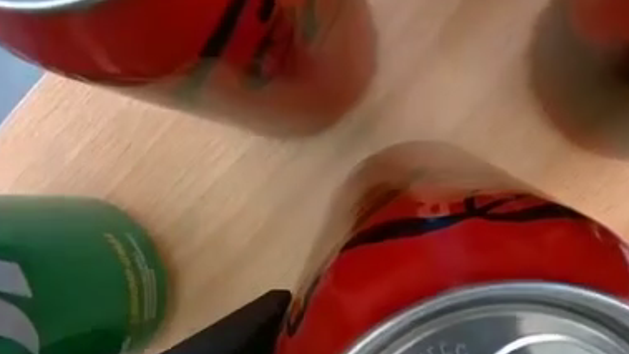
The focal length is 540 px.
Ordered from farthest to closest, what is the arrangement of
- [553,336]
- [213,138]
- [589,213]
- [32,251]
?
[213,138], [589,213], [32,251], [553,336]

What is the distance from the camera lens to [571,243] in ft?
0.23

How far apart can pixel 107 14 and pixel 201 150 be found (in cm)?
12.4

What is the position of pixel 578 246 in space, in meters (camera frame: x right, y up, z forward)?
(0.036, -0.009, 0.068)

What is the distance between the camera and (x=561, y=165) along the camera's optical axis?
17.5 centimetres

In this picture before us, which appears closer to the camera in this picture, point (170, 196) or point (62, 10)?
point (62, 10)

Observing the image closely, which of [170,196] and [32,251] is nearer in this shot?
[32,251]

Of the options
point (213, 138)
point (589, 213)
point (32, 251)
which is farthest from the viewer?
point (213, 138)

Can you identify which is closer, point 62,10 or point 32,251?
point 62,10

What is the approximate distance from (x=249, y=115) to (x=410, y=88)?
7.3cm

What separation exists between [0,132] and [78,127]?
0.095 ft

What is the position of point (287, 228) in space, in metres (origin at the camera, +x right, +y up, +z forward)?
(-0.009, -0.019, 0.194)

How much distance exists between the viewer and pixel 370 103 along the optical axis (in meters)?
0.19

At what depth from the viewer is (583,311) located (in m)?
0.06

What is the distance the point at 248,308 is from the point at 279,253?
9.5 cm

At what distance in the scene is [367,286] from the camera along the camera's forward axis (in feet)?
0.24

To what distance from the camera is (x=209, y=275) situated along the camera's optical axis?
199 mm

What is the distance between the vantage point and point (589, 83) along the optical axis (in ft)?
0.41

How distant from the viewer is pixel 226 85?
0.10m

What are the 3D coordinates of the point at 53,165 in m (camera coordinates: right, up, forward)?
(-0.093, 0.003, 0.210)

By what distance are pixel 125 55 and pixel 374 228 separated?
0.144 feet

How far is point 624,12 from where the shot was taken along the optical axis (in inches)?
3.58

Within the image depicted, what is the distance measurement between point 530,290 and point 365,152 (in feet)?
0.42
